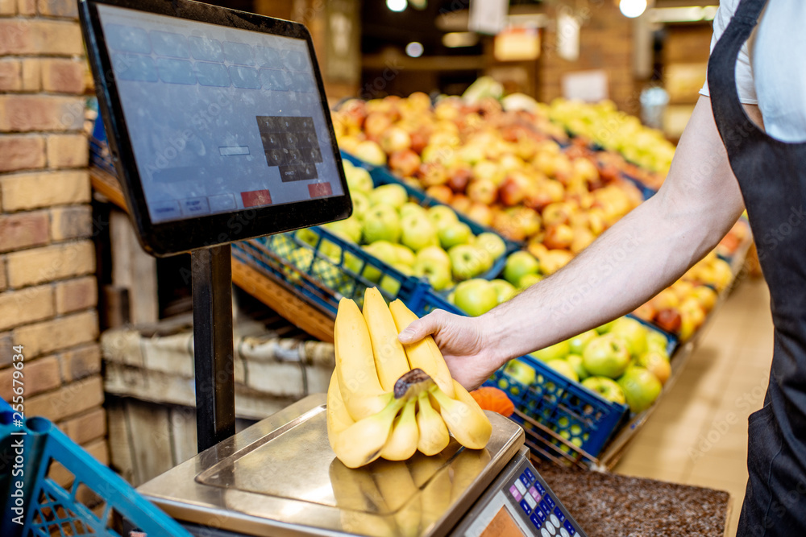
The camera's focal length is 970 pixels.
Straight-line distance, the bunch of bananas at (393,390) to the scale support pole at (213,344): 23 centimeters.
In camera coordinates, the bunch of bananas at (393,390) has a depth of 111 centimeters.
